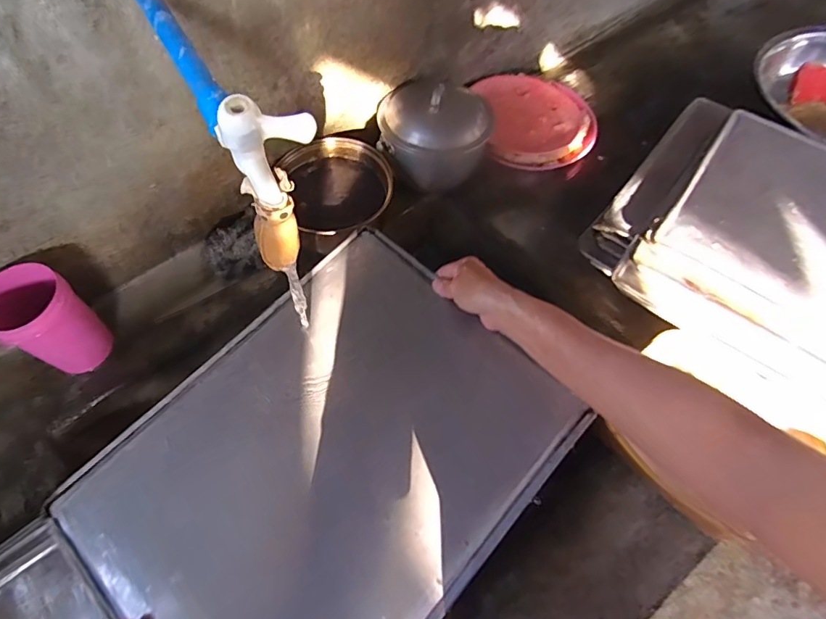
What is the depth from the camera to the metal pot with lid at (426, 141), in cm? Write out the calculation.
Opposite edges: (376, 124), (493, 124)
True size parallel to the image plane ≈ 17.9 cm
Apparent size = 493 − 376 = 117 px
Focal length ≈ 470 px
Depth = focal length × true size ÷ apparent size = 470 × 17.9 ÷ 117 = 71.9 cm
